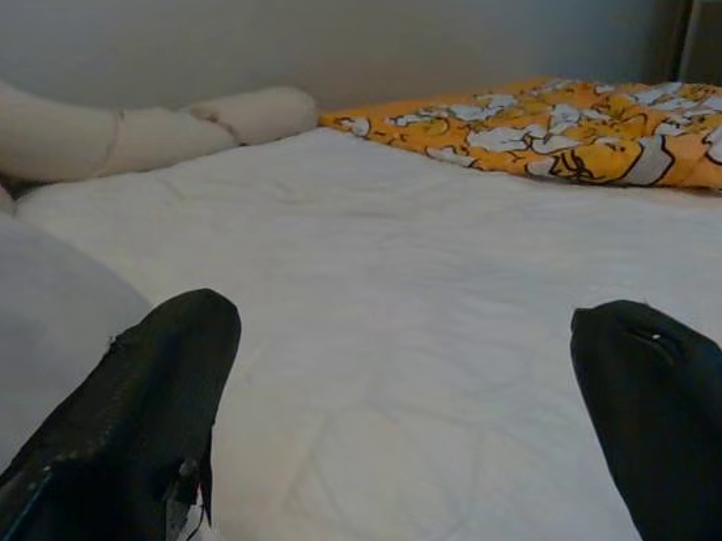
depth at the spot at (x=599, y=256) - 63.2 cm.
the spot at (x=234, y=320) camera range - 10.5 cm.
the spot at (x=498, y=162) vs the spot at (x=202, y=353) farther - The spot at (x=498, y=162).
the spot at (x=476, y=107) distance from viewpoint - 140.0 cm.
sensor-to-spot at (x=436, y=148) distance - 104.9 cm.
